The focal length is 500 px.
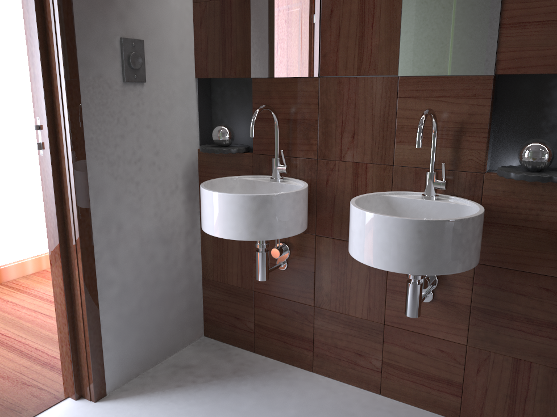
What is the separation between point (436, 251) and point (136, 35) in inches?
54.5

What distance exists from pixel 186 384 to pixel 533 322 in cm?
138

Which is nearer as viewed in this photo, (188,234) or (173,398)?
(173,398)

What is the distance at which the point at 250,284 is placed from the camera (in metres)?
2.33

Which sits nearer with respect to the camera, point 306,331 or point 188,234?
point 306,331

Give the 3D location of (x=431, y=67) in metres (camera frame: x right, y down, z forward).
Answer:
(0.52, -0.48, 1.71)

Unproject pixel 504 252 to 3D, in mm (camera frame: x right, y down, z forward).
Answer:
(763, 150, 1697)

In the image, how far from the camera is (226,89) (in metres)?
2.33

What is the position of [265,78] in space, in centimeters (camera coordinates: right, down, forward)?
(-5, -53, 207)

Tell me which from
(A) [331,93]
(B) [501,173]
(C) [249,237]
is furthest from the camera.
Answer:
(A) [331,93]

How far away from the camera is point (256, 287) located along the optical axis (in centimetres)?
231

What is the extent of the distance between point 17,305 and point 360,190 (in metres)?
2.16

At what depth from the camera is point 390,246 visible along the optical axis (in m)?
1.47

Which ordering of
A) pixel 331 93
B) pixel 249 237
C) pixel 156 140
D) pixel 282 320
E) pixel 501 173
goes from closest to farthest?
1. pixel 501 173
2. pixel 249 237
3. pixel 331 93
4. pixel 156 140
5. pixel 282 320

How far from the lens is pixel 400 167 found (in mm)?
1836

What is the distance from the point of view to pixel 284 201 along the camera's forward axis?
1.79 meters

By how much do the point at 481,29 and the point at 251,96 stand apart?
1015 mm

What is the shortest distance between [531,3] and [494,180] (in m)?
0.55

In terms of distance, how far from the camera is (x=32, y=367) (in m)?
2.26

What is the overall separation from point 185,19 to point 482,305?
1657mm

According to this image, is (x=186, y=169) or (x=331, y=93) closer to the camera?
(x=331, y=93)

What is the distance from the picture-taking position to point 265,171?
2.16m

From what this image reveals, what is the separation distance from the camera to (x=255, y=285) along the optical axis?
2.31m
